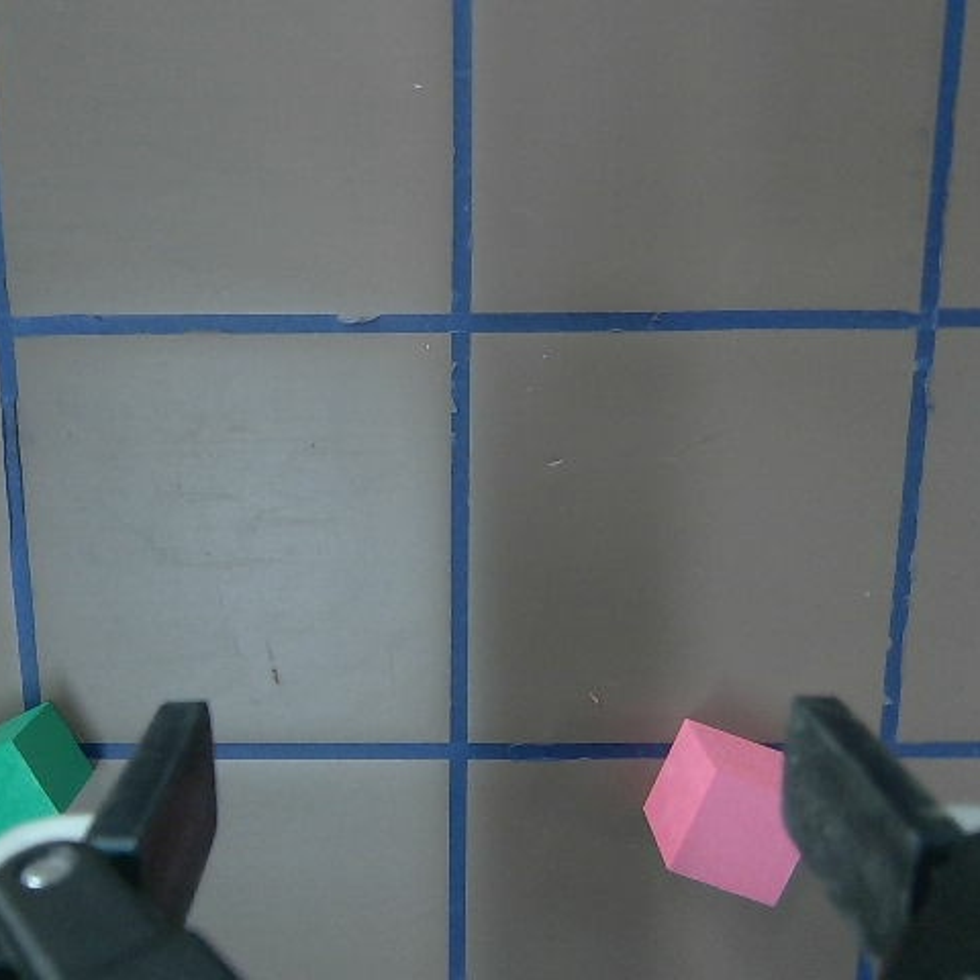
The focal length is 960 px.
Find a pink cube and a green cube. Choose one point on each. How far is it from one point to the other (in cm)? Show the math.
Pink cube: at (725, 813), depth: about 46.8 cm
Green cube: at (15, 770), depth: about 48.0 cm
Gap in the image plane: about 35.4 cm
Depth gap = 48.0 - 46.8 = 1.2 cm
Distance = sqrt(gap in the image plane^2 + depth gap^2) = sqrt(35.4^2 + 1.2^2) = 35.4 cm
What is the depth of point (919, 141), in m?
0.473
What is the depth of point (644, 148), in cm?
47.6
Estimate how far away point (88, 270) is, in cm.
48.9
